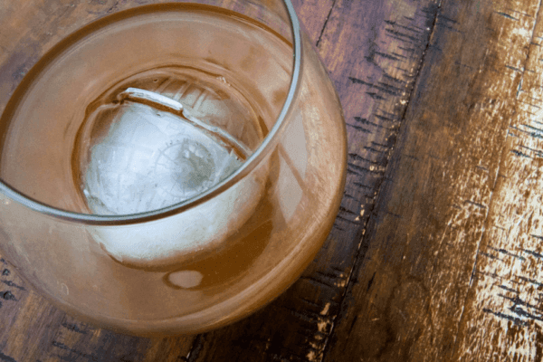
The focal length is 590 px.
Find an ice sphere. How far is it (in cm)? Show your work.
Position in the image: (164, 179)
Opposite edges: (91, 119), (231, 233)
Apparent size = sqrt((231 - 91)**2 + (233 - 119)**2) = 181 px
Actual size ~ 5.0 cm
Depth = focal length * actual size / apparent size = 590 * 5.0 / 181 = 16.3 cm
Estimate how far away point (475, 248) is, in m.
0.17
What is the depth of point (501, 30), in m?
0.19
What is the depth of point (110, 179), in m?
0.16
